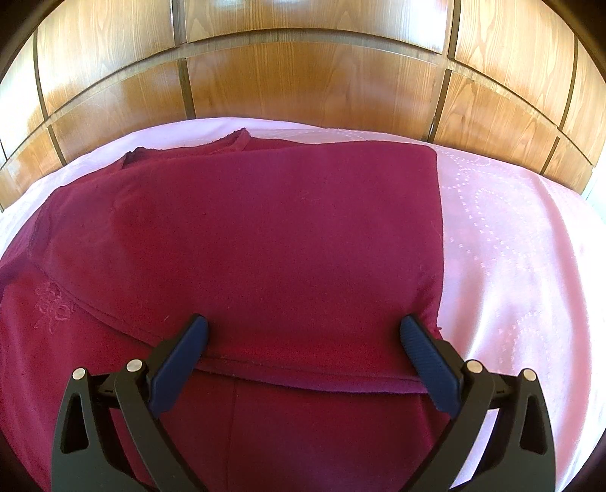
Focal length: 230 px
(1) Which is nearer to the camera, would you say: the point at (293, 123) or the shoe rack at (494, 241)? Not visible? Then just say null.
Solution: null
